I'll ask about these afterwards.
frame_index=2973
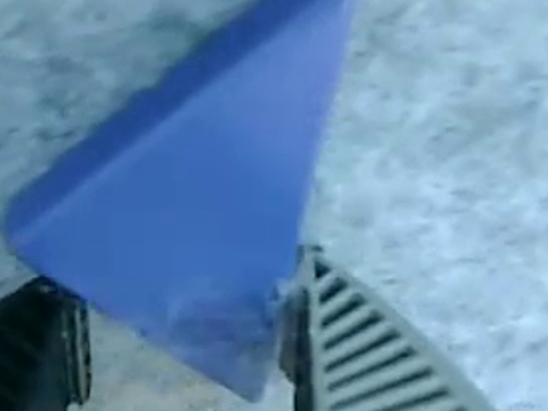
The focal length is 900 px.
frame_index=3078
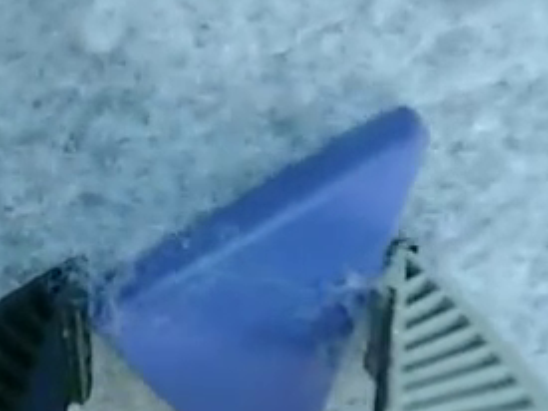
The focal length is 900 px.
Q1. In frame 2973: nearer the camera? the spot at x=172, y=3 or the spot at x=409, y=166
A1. the spot at x=172, y=3

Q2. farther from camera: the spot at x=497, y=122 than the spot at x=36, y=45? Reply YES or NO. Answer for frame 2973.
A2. YES

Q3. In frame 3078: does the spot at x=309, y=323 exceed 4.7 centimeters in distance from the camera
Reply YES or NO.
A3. YES

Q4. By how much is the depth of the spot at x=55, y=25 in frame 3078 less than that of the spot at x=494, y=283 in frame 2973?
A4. 3.0 centimeters

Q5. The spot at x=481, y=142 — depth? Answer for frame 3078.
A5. approx. 11.3 centimeters

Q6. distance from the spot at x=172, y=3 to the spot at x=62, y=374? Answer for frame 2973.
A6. approx. 5.1 centimeters

